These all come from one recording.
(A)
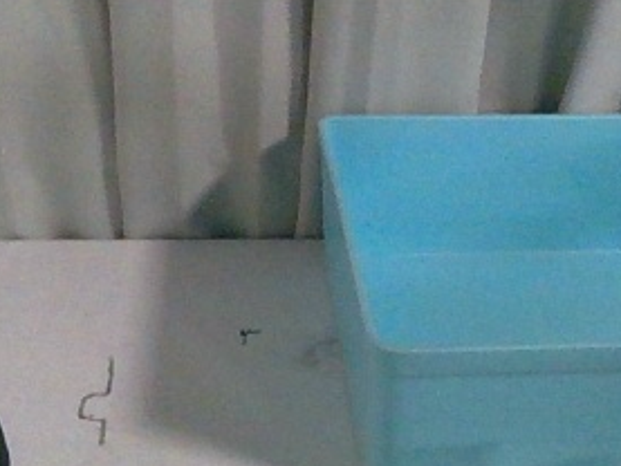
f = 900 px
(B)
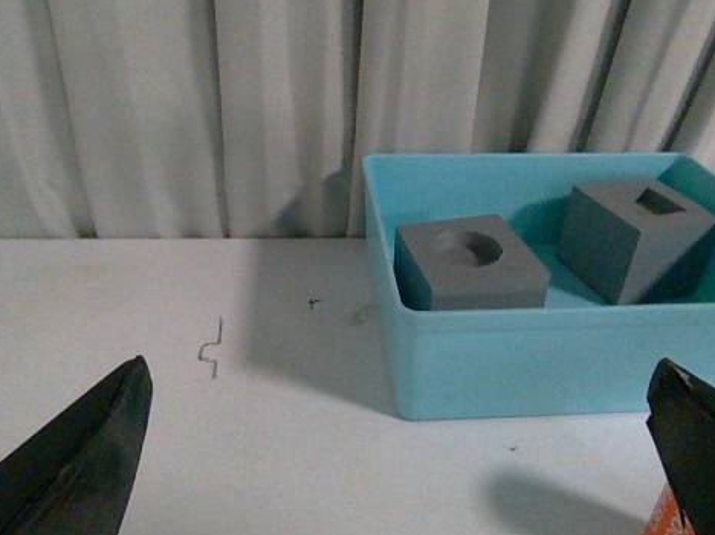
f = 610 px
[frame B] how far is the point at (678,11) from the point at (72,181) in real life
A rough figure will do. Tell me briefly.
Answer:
The real-world distance between the point at (72,181) and the point at (678,11) is approximately 57 cm.
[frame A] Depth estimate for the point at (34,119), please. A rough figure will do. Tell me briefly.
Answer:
In camera coordinates, the point at (34,119) has a depth of 57 cm.
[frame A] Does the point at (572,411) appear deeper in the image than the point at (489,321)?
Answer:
no
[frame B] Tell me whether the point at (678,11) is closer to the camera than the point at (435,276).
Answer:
no
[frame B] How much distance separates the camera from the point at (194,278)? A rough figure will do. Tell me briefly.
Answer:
The distance from the camera to the point at (194,278) is 57 cm.
